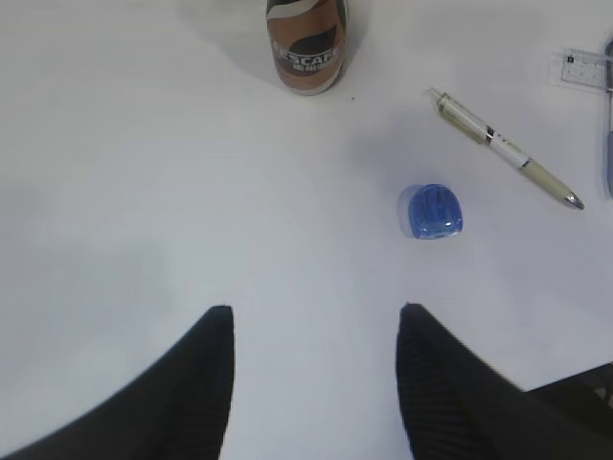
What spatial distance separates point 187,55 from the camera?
1.330 ft

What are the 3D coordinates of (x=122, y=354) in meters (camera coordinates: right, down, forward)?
(-0.141, 0.106, 0.361)

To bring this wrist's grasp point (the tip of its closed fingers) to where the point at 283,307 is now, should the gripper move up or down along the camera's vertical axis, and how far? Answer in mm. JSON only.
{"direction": "down", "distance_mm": 39}

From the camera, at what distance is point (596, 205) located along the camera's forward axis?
36.8cm

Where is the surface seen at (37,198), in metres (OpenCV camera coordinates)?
(-0.219, -0.013, 0.387)

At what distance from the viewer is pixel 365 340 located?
35.6cm

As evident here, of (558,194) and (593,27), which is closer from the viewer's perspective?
(558,194)

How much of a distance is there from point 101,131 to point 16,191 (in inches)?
3.25

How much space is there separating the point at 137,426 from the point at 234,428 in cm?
30.8

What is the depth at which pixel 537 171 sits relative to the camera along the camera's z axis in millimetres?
365

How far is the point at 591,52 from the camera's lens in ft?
1.284

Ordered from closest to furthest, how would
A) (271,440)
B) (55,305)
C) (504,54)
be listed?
(271,440) → (55,305) → (504,54)

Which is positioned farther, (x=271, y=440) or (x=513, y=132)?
(x=513, y=132)

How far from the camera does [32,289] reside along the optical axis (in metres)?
0.373

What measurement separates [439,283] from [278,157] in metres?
0.161

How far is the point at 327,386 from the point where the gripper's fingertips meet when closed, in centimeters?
25.0

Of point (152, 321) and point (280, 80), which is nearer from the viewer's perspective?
point (152, 321)

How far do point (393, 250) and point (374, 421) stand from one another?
0.412 feet

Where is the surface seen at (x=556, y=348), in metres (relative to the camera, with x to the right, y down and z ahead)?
(0.183, 0.098, 0.350)

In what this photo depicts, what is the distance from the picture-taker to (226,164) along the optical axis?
0.386 m

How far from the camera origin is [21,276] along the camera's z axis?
14.76 inches

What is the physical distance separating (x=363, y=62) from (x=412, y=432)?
342mm

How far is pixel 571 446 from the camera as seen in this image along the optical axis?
0.063m

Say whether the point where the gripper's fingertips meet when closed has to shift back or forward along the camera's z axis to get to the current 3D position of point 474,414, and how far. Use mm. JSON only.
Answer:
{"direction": "back", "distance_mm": 48}

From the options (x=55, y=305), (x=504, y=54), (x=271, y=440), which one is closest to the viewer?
(x=271, y=440)

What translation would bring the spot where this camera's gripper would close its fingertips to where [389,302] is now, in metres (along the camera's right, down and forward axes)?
(0.060, 0.035, 0.240)

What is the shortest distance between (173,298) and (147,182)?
0.097 metres
